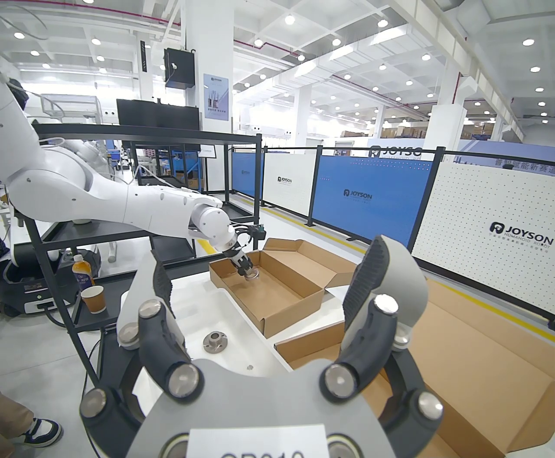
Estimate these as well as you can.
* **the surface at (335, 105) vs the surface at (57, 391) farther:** The surface at (335, 105).
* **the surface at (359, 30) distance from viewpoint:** 3.22 m.
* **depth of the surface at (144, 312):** 0.08 m.
